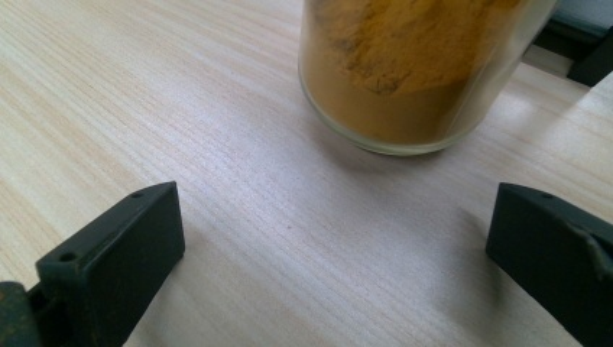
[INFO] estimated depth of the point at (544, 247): 7.2 centimeters.
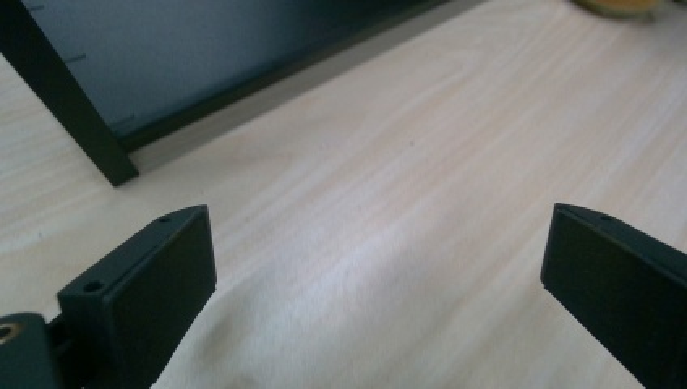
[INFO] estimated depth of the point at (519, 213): 15.0 centimeters.
